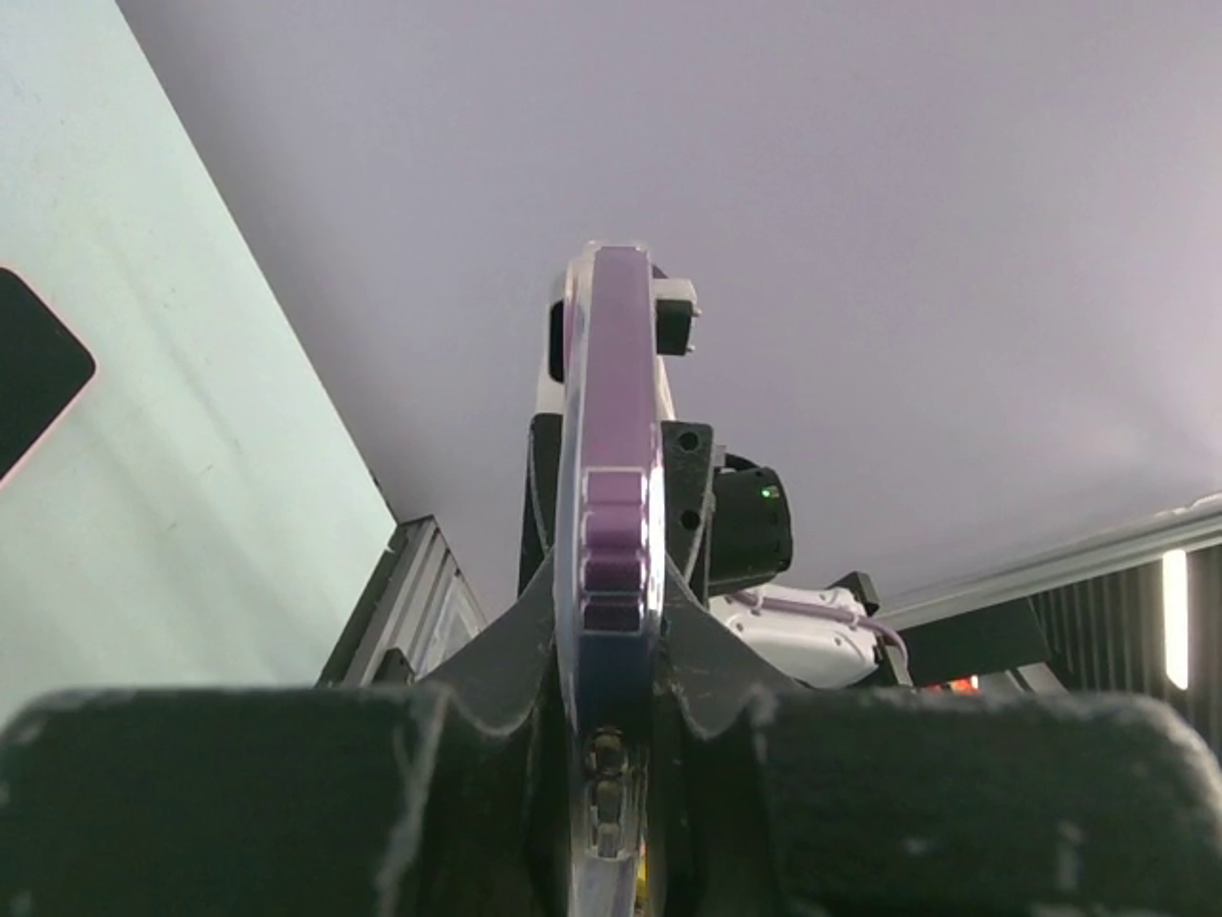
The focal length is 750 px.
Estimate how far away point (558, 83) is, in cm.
67.4
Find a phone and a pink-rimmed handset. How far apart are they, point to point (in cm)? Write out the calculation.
Phone: at (48, 367), depth ≈ 39.4 cm
Pink-rimmed handset: at (608, 495), depth ≈ 8.6 cm
Difference in the image plane ≈ 30.8 cm
Depth difference = 39.4 - 8.6 = 30.8 cm
Total distance = sqrt(difference in the image plane^2 + depth difference^2) = sqrt(30.8^2 + 30.8^2) = 43.6 cm
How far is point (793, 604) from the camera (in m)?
0.510
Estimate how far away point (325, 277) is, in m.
0.739
